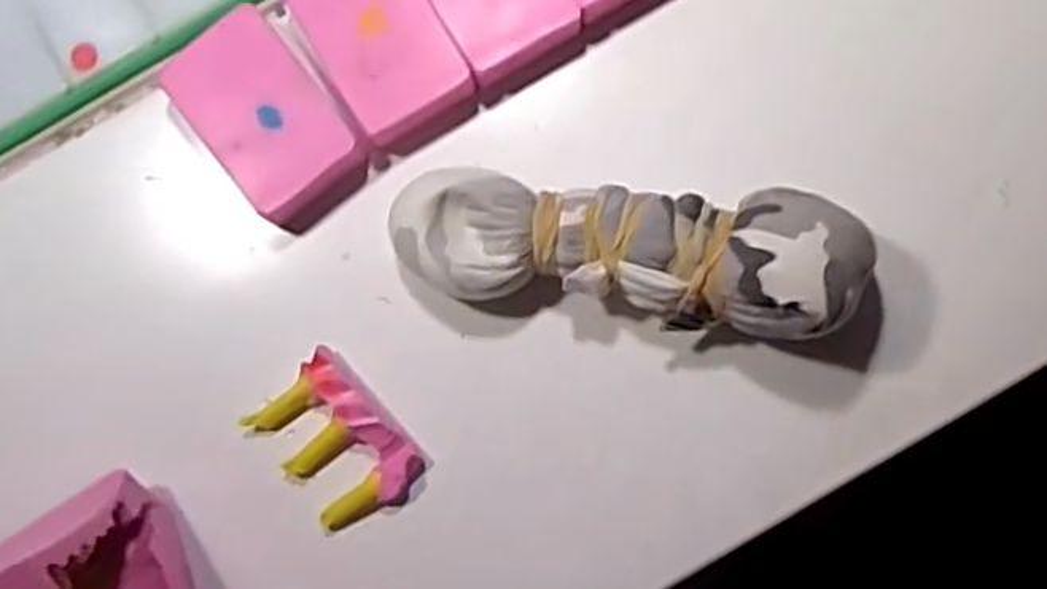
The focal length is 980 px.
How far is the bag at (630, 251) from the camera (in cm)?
33.1
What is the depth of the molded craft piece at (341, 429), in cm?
35.0
